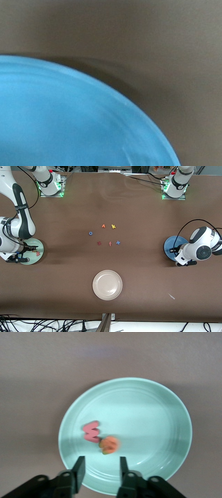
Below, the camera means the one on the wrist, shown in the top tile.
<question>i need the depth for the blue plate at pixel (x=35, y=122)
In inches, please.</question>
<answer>6.1</answer>
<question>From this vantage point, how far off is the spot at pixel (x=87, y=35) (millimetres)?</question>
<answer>143</answer>
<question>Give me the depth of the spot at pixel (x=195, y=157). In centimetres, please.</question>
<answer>17.3</answer>
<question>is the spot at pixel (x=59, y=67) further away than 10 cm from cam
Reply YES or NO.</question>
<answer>YES</answer>
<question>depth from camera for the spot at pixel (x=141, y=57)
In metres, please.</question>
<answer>0.149</answer>
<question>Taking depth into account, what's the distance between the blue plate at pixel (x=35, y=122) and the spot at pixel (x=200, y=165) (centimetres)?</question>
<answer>11.0</answer>
